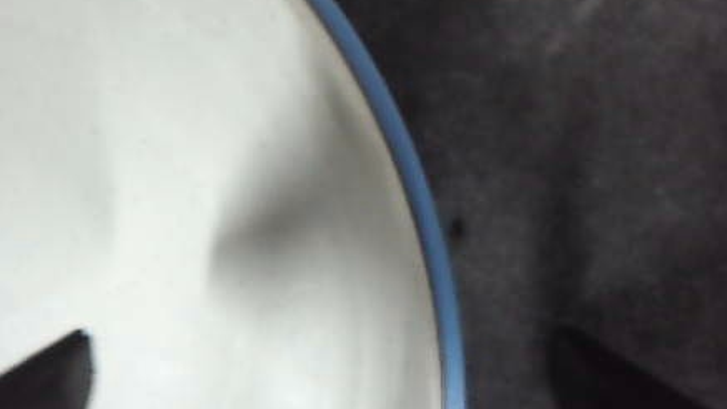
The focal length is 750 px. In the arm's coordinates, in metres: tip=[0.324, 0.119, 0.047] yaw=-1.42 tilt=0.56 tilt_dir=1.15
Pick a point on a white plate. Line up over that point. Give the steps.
White plate: at (70, 107)
Going straight down, the gripper lands at: (348, 338)
Offset right in the image ≈ -0.063 m
Offset up in the image ≈ 0.040 m
Image right, in the arm's axes = (cos(yaw), sin(yaw)) = (cos(-1.42), sin(-1.42)) = (0.150, -0.989)
Image up, in the arm's axes = (-sin(yaw), cos(yaw)) = (0.989, 0.150)
Move = offset right × image right + offset up × image up = -0.063 × (0.150, -0.989) + 0.040 × (0.989, 0.150) = (0.030, 0.068) m
Target = tip + move = (0.324, 0.119) + (0.030, 0.068) = (0.354, 0.187) m
Length of the move = √(0.030² + 0.068²) = 0.074 m
Lined up before the move (within 0.02 m)? 0.074 ≥ 0.02, so no
